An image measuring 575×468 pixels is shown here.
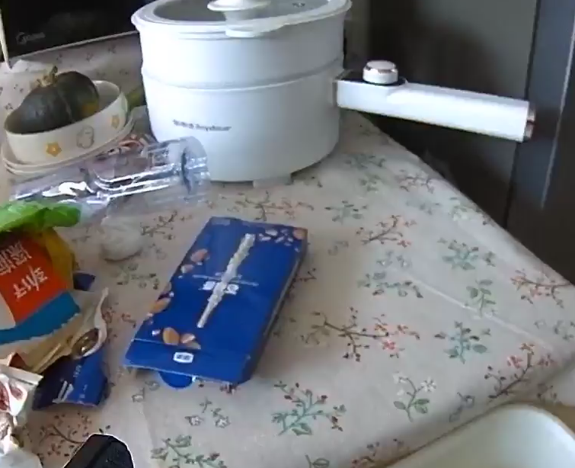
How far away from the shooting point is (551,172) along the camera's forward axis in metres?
0.571

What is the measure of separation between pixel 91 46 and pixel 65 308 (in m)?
0.459

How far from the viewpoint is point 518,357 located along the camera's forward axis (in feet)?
1.162

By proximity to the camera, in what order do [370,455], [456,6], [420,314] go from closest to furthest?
[370,455] < [420,314] < [456,6]

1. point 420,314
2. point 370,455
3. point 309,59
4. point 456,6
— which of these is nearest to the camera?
point 370,455

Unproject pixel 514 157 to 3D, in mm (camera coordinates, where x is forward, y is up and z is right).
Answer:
(619, 102, 289)

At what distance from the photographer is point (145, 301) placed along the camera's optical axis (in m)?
0.444

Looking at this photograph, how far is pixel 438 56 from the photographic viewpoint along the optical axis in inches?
29.58

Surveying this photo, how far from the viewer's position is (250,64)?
1.605ft

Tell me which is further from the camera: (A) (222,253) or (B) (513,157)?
(B) (513,157)

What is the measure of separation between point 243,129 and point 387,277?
0.711ft

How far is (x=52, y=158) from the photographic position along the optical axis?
1.876ft

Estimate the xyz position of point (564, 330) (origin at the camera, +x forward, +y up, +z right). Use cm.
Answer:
(37.4, -7.8, 22.4)

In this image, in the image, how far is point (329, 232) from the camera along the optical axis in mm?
512

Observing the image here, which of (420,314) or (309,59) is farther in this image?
(309,59)

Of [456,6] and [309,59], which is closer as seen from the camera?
[309,59]

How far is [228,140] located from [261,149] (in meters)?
0.037

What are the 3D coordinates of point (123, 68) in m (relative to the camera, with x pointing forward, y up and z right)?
(0.725, 0.245, -0.250)

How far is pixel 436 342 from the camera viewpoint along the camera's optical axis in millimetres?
378

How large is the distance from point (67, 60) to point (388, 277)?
0.565 meters

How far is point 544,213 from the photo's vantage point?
602 mm

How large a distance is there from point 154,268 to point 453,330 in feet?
0.914

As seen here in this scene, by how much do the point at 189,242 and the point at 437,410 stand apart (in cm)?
29.8
